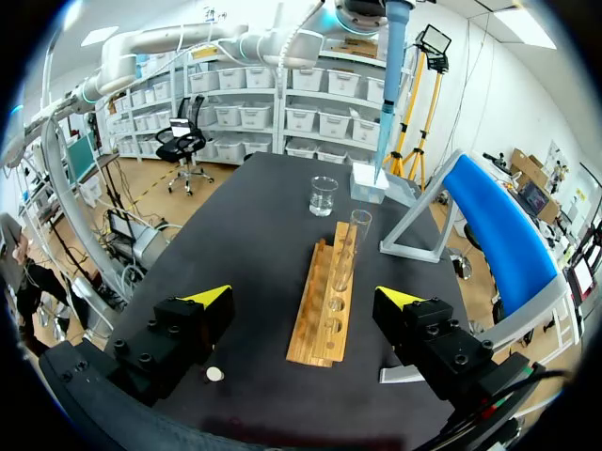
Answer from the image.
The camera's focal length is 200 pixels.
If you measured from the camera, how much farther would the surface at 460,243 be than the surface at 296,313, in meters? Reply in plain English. Around 1.31 m deeper.
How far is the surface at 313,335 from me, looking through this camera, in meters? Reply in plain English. 0.26 m from the camera.
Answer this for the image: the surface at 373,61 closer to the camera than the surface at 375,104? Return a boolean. true
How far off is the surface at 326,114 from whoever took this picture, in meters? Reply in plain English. I'd estimate 1.59 m.
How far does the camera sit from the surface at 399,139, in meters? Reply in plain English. Estimated at 1.54 m.
